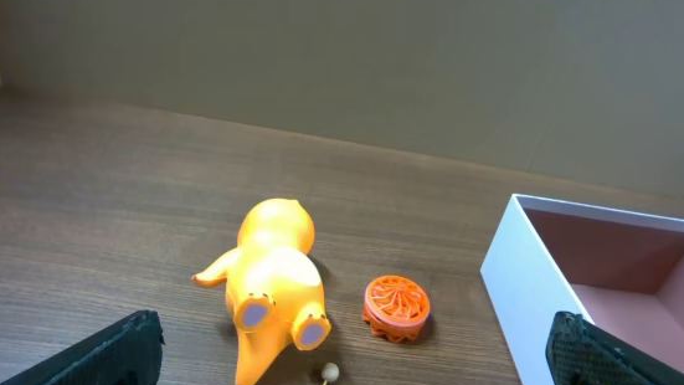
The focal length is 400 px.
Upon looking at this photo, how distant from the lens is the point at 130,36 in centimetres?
57.4

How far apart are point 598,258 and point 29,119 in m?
0.689

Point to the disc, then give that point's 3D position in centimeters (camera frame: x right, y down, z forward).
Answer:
(396, 308), at (4.2, 8.8, 30.7)

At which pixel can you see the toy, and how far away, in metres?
(274,288), 0.245 metres

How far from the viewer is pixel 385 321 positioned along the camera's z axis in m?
0.297

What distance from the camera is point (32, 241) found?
1.129 ft

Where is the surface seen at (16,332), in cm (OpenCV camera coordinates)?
(-21.3, 9.1, 27.0)

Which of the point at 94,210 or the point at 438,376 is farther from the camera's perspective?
the point at 94,210

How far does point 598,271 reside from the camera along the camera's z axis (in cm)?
38.5

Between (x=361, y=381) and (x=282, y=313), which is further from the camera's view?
(x=361, y=381)

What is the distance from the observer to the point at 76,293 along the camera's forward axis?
30.5 cm

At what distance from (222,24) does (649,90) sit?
609 mm

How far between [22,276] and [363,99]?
0.441 meters

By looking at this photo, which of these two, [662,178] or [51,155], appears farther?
[662,178]

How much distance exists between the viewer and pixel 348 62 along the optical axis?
56.9cm

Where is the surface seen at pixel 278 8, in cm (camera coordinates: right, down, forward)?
(-8.5, -24.7, 54.0)

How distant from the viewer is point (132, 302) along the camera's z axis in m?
0.305

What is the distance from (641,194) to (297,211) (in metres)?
0.596

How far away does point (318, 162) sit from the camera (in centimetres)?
55.2
